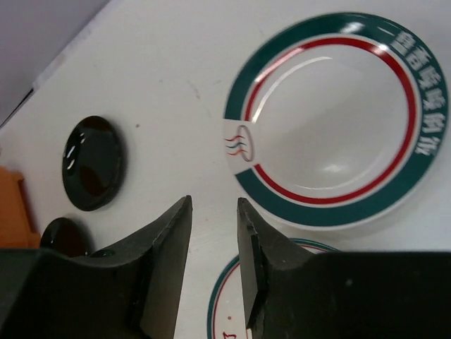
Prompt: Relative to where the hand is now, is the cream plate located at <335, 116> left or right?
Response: right

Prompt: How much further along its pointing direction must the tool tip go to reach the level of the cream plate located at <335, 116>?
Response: 126mm

